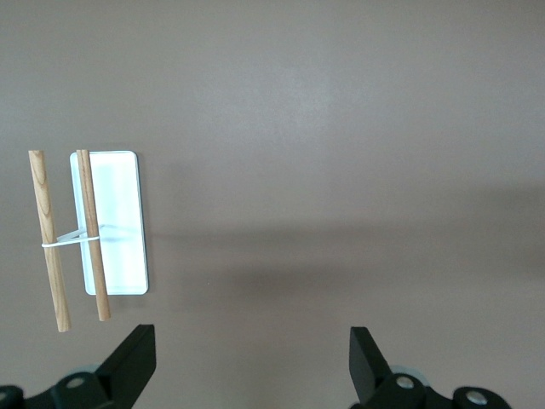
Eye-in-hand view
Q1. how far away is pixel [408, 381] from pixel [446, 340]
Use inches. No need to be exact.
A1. 22 inches.

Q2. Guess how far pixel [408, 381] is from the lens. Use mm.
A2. 103 millimeters.

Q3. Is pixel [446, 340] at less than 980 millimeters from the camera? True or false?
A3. True.

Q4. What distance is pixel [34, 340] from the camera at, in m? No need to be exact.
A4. 0.58 meters.

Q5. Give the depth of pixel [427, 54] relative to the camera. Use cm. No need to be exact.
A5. 49 centimeters.

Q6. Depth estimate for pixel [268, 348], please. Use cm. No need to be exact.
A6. 57 centimeters.

